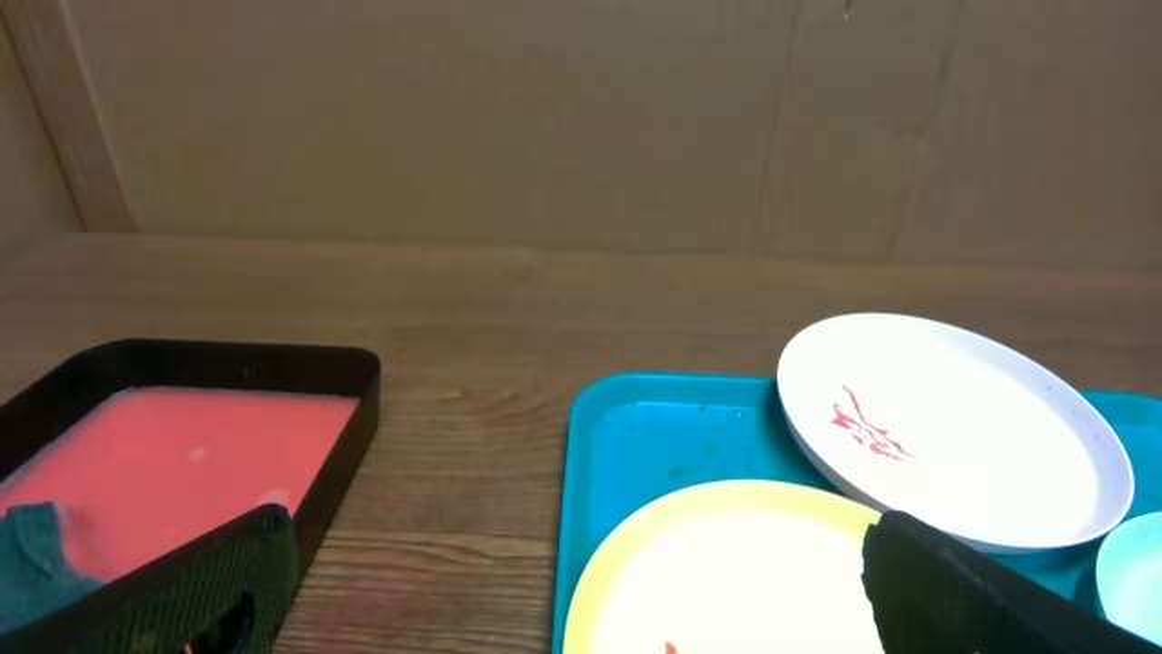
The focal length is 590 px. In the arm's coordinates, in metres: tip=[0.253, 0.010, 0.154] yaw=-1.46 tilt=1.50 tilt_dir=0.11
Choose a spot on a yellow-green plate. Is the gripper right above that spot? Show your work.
Yellow-green plate: pixel (723, 573)
Where the gripper would land: below the picture
Gap right in the picture ≈ 0.074 m
Gap up in the picture ≈ 0.117 m
Picture right, in the arm's axes = (cos(yaw), sin(yaw)) = (cos(-1.46), sin(-1.46)) = (0.111, -0.994)
Picture up, in the arm's axes = (-sin(yaw), cos(yaw)) = (0.994, 0.111)
Move = gap right * picture right + gap up * picture up = 0.074 * (0.111, -0.994) + 0.117 * (0.994, 0.111) = (0.125, -0.061) m
Target = tip + move = (0.253, 0.010) + (0.125, -0.061) = (0.378, -0.051) m
Distance to move = sqrt(0.125^2 + (-0.061)^2) = 0.139 m
Lined up (within 0.02 m)? 0.139 >= 0.02, so no
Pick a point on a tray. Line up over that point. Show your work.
Tray: pixel (672, 433)
Where the gripper would land: below the picture
Gap right in the picture ≈ 0.062 m
Gap up in the picture ≈ 0.217 m
Picture right, in the arm's axes = (cos(yaw), sin(yaw)) = (cos(-1.46), sin(-1.46)) = (0.111, -0.994)
Picture up, in the arm's axes = (-sin(yaw), cos(yaw)) = (0.994, 0.111)
Move = gap right * picture right + gap up * picture up = 0.062 * (0.111, -0.994) + 0.217 * (0.994, 0.111) = (0.223, -0.038) m
Target = tip + move = (0.253, 0.010) + (0.223, -0.038) = (0.476, -0.028) m
Distance to move = sqrt(0.223^2 + (-0.038)^2) = 0.226 m
Lined up to begin with (within 0.02 m)? 0.226 >= 0.02, so no
